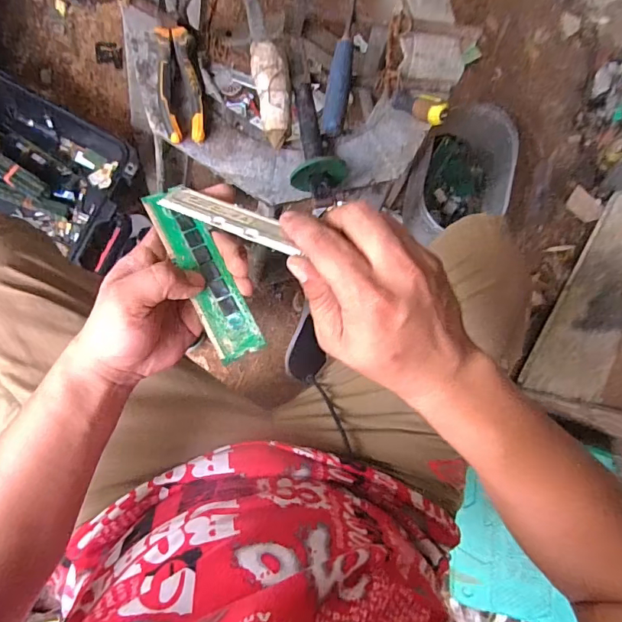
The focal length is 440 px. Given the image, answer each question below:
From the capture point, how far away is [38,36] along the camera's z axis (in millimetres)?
836

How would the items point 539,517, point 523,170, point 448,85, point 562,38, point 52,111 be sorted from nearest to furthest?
point 539,517
point 448,85
point 52,111
point 523,170
point 562,38

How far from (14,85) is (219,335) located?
2.696 feet

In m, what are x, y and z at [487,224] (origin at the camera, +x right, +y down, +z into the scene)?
(0.183, -0.089, 0.480)

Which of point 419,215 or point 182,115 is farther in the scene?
point 419,215

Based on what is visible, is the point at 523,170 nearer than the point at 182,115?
No

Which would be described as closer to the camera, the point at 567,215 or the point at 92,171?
the point at 92,171

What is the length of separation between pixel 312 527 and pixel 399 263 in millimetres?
194

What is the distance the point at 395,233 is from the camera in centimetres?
24.6

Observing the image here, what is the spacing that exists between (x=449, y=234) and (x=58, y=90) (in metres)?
0.780

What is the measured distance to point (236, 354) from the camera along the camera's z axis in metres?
0.280

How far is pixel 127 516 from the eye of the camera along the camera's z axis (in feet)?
1.190

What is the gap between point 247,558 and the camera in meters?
0.268

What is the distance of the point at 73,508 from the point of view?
29.8 cm

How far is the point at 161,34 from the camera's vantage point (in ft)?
1.615

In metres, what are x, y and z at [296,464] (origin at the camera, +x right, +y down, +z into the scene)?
(-0.013, 0.132, 0.370)

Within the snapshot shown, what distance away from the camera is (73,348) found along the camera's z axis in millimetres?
283

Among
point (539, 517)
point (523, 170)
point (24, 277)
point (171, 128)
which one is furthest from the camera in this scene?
point (523, 170)

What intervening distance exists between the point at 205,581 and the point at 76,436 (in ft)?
0.415

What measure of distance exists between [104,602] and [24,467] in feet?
0.330

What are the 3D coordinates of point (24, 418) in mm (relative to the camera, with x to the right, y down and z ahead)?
(-186, 70, 271)

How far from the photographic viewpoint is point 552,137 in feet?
3.208

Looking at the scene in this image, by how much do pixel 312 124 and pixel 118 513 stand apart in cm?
46.3
